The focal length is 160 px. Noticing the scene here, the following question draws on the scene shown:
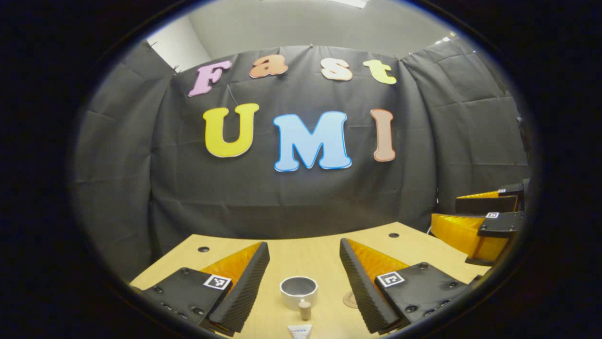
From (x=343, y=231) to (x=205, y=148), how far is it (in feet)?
2.625

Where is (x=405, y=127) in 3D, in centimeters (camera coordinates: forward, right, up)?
(63.8, 53.6, 25.1)

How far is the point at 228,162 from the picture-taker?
65.2 centimetres

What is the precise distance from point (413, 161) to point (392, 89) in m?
0.473

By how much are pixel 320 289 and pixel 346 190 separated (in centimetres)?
46.4

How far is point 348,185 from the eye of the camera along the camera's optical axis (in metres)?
0.650

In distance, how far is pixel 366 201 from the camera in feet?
2.155

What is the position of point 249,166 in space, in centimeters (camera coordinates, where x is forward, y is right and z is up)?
(65.3, -22.6, 1.5)

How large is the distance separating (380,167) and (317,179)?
316 mm

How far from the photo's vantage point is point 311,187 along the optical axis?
2.128 ft

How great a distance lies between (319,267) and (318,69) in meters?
0.983

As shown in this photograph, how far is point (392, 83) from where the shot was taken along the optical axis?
63.8cm

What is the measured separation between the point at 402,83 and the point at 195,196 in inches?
53.28

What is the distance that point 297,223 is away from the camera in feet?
2.130

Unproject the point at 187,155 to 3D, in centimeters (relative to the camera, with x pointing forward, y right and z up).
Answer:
(64.6, -59.3, 9.1)

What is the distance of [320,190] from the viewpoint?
0.648 m

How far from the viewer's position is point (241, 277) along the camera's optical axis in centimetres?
7.2

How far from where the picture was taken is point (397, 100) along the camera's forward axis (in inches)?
25.83
